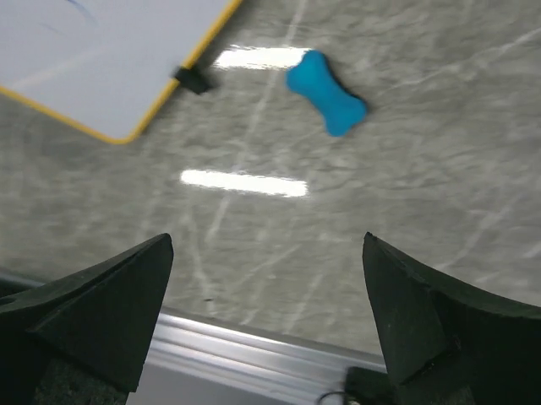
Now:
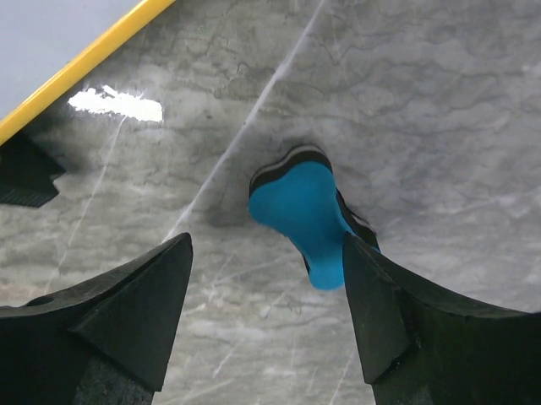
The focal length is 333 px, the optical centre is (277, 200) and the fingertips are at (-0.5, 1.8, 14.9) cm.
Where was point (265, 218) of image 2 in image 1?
[293, 85]
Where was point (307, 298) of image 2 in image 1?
[337, 162]
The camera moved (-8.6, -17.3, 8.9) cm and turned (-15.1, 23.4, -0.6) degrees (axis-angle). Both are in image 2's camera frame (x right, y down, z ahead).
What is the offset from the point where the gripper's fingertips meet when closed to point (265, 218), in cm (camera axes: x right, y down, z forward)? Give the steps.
In image 1: (293, 85)
Lens distortion: small
Corrected for the turn = (293, 85) rotated by (15.1, -23.4, 0.6) degrees = (144, -41)
Shift in y = -41 - 218 = -259 px
Pixels from centre = -41 - 200 = -241 px
Depth = (focal length * move down - pixels from centre * move ahead) / shift = (333 * (-17.3) - (-241) * 8.9) / (-259) = (-5760.9 - (-2144.9)) / (-259) = -3616 / (-259) = 14.0 cm
Right of the camera = (x - centre x) * depth / focal length = (265 - 277) * 14.0 / 333 = -0.5 cm
Down from the camera = (y - centre y) * depth / focal length = (218 - 200) * 14.0 / 333 = 0.8 cm
Offset = (right, down, depth) - fingertips = (-0.5, 0.8, 14.0) - (-0.5, 1.8, 14.9) = (0.0, -1.0, -0.9) cm
Would closing now pinch that exact spot? maybe
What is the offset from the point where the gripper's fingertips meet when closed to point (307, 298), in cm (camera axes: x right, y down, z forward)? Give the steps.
In image 1: (337, 162)
Lens distortion: small
Corrected for the turn = (337, 162) rotated by (15.1, -23.4, 0.6) degrees = (198, 66)
Shift in y = 66 - 298 = -232 px
Pixels from centre = 66 - 200 = -134 px
Depth = (focal length * move down - pixels from centre * move ahead) / shift = (333 * (-17.3) - (-134) * 8.9) / (-232) = (-5760.9 - (-1192.6)) / (-232) = -4568.3 / (-232) = 19.7 cm
Right of the camera = (x - centre x) * depth / focal length = (307 - 277) * 19.7 / 333 = 1.8 cm
Down from the camera = (y - centre y) * depth / focal length = (298 - 200) * 19.7 / 333 = 5.8 cm
Offset = (right, down, depth) - fingertips = (1.8, 5.8, 19.7) - (-0.5, 1.8, 14.9) = (2.3, 4.0, 4.8) cm
Would closing now pinch that exact spot? no
